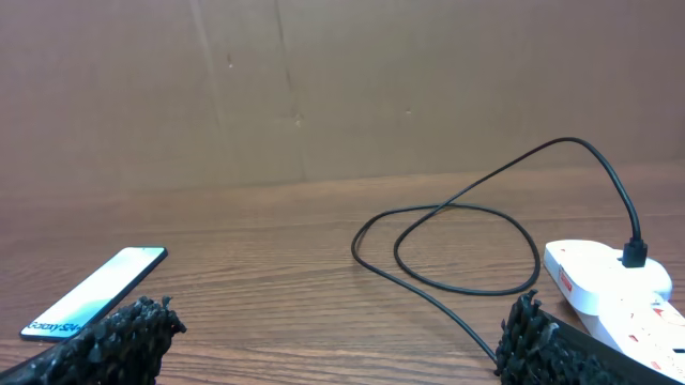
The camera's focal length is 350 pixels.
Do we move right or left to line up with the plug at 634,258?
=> Right
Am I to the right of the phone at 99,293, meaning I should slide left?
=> Yep
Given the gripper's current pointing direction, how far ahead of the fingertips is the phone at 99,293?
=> 24.8 cm
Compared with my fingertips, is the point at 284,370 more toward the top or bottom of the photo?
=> Bottom
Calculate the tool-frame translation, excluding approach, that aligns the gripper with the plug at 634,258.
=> Right by 23.0 cm, down by 8.8 cm
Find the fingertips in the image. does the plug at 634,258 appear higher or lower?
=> Higher
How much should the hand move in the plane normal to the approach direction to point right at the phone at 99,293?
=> Left by 28.8 cm, down by 21.0 cm
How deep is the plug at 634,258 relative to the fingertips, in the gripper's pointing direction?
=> 15.3 cm
